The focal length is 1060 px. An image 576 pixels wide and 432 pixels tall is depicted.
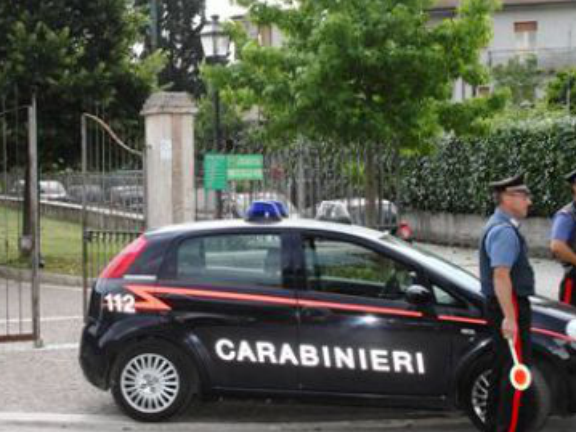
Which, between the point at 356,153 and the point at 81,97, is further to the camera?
the point at 81,97

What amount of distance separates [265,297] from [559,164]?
15.3 m

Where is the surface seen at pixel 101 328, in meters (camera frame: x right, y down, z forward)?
(-1.38, 0.83, 7.83)

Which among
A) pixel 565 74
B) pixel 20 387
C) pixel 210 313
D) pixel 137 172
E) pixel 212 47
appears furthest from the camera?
pixel 565 74

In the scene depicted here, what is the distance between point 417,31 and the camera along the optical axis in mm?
14217

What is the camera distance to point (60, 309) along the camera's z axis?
14657 millimetres

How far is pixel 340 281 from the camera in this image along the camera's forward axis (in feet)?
25.2

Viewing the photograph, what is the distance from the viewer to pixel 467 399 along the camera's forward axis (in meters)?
7.37

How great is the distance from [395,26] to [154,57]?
884 cm

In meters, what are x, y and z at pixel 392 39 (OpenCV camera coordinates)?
(1.37, -2.33, 14.08)

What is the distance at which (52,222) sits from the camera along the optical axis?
32.5 m

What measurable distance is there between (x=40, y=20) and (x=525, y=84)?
30152 mm

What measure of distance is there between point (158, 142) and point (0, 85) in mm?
8383

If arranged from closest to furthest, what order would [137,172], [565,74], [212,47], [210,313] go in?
[210,313] < [137,172] < [212,47] < [565,74]

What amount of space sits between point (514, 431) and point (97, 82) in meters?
14.9

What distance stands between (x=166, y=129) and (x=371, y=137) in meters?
3.11

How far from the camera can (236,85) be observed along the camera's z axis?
16.4m

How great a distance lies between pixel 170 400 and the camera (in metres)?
7.74

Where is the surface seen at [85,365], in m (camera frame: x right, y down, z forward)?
(-1.51, 1.11, 7.90)

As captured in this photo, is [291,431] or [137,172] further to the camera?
[137,172]

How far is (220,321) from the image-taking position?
25.1 ft

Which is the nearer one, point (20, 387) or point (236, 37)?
point (20, 387)

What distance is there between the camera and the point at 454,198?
26616 mm
